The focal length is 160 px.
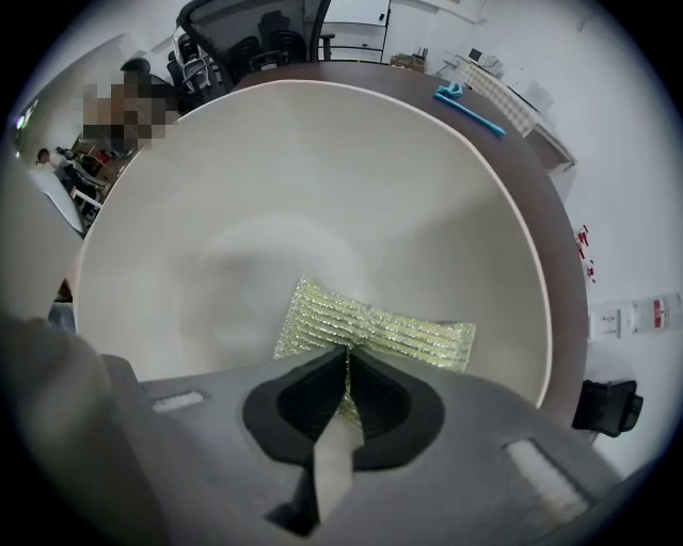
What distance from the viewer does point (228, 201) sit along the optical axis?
0.122 metres

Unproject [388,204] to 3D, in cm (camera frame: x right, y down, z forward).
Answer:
(3.0, -4.4, 10.4)

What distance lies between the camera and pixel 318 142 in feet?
0.310

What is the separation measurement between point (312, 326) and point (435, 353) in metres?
0.106

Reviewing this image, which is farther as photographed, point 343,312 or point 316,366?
point 343,312

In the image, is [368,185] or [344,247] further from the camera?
[344,247]

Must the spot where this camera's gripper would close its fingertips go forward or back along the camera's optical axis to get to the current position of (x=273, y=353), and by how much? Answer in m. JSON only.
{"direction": "forward", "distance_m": 0.022}

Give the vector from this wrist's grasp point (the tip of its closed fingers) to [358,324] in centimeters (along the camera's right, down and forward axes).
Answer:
(1.8, -0.8, 2.0)

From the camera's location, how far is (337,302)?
0.133 m

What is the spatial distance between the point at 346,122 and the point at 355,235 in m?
0.079

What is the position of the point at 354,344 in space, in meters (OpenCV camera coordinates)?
(0.008, 0.062, 0.124)

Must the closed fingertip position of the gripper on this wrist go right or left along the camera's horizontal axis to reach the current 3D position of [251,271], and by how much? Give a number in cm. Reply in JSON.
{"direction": "left", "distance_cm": 7.5}

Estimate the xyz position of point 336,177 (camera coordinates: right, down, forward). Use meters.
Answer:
(-0.006, -0.067, 0.110)

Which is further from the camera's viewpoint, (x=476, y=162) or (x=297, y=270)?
(x=297, y=270)

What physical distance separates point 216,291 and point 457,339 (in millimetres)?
216

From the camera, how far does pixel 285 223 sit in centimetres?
13.6

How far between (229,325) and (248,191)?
0.391 feet

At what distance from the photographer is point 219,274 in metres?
0.129

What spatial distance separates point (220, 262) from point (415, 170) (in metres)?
0.174

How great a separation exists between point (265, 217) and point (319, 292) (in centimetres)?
8.5

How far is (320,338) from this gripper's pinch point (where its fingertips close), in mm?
26

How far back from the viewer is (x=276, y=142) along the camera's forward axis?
0.096 meters

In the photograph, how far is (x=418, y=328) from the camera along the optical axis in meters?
0.119

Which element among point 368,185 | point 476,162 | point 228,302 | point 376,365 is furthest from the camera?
point 228,302

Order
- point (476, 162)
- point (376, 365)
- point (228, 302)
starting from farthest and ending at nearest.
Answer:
point (228, 302)
point (376, 365)
point (476, 162)

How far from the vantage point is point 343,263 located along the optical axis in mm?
129

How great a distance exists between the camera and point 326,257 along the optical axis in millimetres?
131
